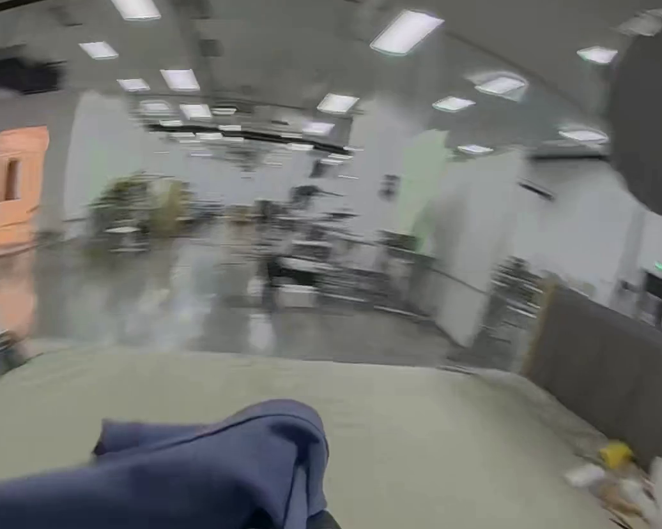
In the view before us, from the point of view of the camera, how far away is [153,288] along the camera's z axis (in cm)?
357.3

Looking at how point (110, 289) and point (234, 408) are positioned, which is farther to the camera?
point (110, 289)

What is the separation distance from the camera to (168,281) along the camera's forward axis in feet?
13.08

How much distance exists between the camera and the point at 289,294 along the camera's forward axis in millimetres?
3484

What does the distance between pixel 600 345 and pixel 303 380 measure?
0.92m

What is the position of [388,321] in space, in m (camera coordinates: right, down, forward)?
(0.597, 0.567, 3.663)

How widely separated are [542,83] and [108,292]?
8726mm

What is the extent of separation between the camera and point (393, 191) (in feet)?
20.16

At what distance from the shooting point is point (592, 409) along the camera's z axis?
873 mm

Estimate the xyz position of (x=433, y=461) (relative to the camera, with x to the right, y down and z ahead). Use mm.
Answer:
(212, 373, 620)

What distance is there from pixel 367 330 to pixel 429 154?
224.1 centimetres

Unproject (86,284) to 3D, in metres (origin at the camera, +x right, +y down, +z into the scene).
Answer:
(-2.661, 0.092, 3.395)

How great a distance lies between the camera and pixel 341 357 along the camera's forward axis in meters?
2.44

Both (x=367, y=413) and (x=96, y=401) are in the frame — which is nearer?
(x=96, y=401)

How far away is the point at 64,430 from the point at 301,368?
62.7cm

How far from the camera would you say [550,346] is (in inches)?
43.84

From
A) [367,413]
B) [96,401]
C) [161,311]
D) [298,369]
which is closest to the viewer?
[96,401]

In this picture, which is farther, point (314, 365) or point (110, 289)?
point (110, 289)

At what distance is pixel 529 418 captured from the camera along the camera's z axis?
2.816 feet

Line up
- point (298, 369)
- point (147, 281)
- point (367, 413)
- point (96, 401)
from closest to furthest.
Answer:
point (96, 401), point (367, 413), point (298, 369), point (147, 281)

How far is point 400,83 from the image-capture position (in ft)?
19.97

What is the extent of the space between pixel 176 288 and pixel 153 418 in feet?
11.19

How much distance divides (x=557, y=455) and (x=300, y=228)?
12.135 feet
